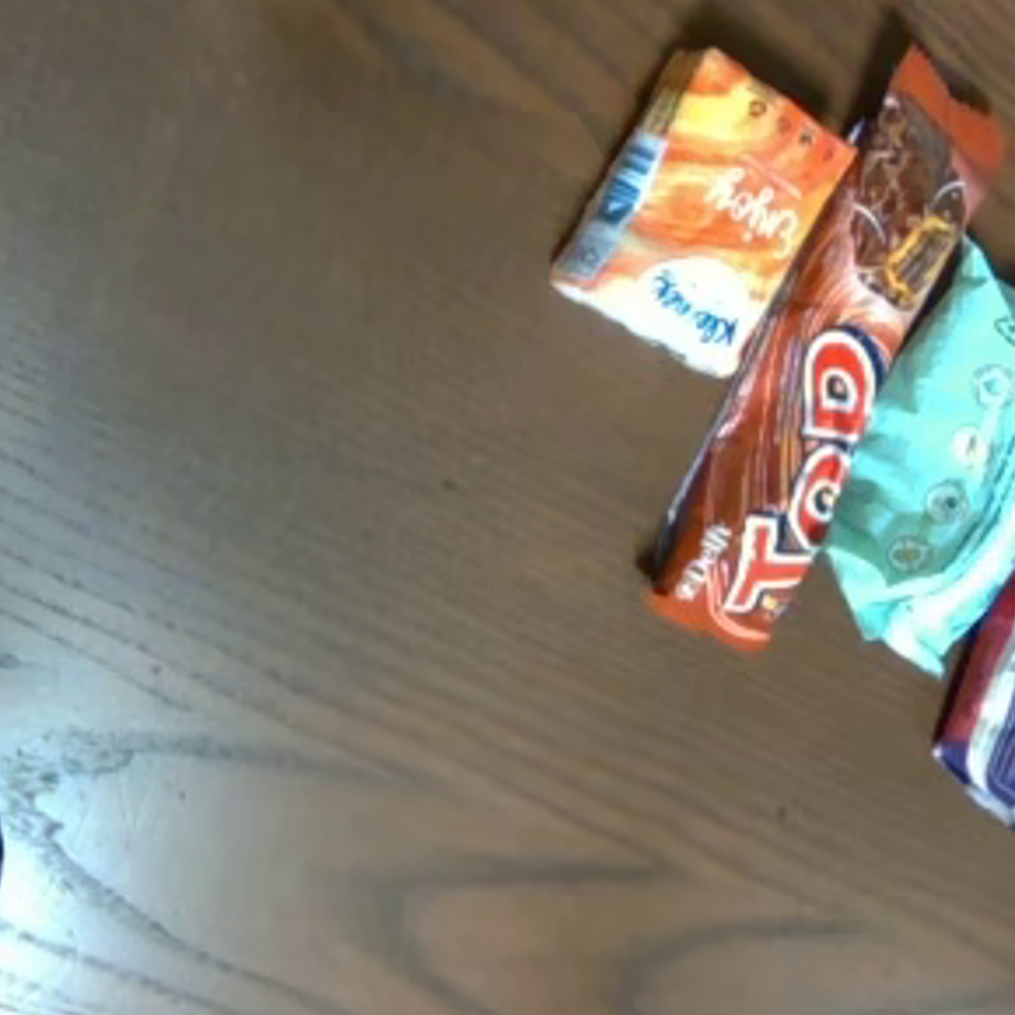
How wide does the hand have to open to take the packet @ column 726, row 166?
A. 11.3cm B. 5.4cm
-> B. 5.4cm
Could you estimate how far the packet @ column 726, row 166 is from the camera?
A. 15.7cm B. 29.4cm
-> B. 29.4cm
